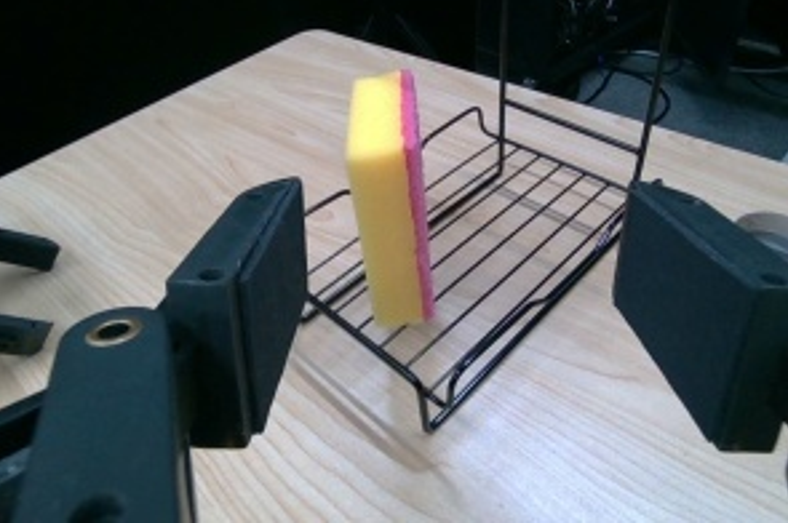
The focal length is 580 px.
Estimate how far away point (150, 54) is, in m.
0.982
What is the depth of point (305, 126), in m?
0.533
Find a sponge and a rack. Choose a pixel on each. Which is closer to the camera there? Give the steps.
Sponge: pixel (383, 137), depth ≈ 23.3 cm
Rack: pixel (524, 209), depth ≈ 41.4 cm
Depths: 23.3 < 41.4
Answer: sponge
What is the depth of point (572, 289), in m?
0.353
